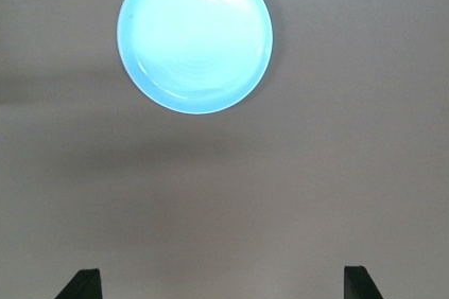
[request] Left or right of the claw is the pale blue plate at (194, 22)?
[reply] Left
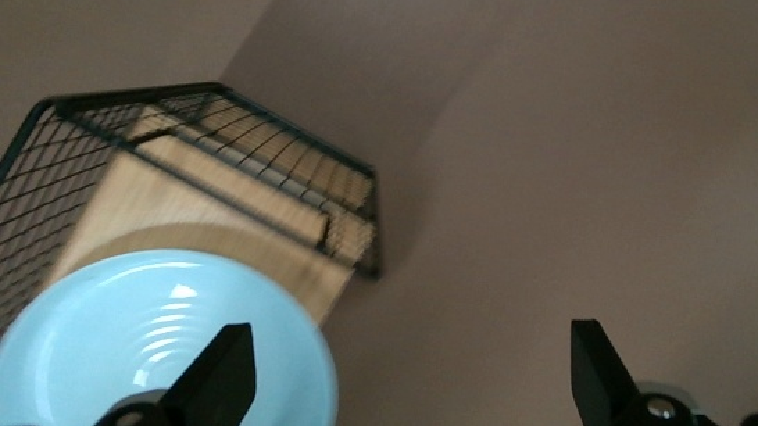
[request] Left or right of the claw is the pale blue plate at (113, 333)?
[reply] Left
